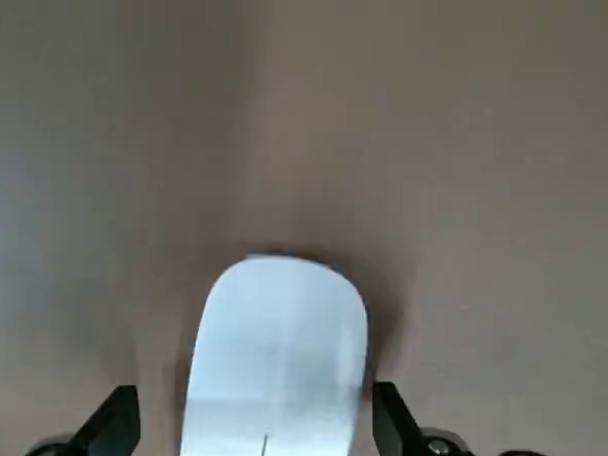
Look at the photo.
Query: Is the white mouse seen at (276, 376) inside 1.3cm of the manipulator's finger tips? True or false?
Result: False.
